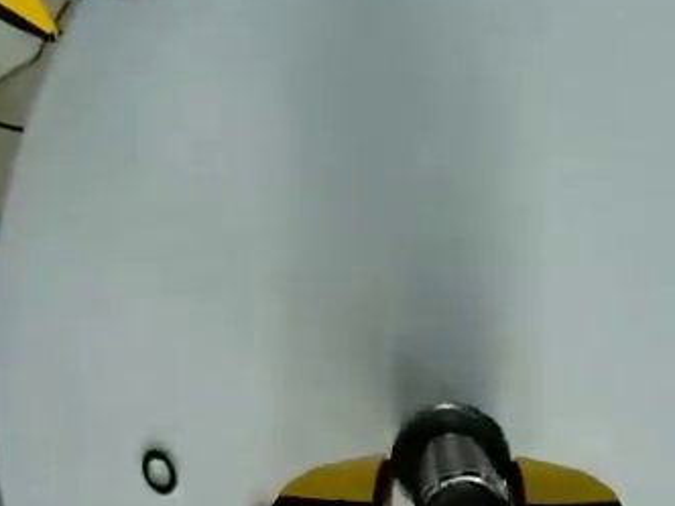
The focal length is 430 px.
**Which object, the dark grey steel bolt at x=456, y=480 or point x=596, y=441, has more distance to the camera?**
Point x=596, y=441 is farther.

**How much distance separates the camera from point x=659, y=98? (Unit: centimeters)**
14.8 centimeters.

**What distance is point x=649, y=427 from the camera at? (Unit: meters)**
I'd say 0.116 meters.

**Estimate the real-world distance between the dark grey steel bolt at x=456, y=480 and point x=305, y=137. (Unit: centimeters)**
Best guess: 14.3 centimeters.

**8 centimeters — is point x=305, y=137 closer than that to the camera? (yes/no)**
No

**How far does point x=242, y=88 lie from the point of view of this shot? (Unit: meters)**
It's 0.192 meters away.

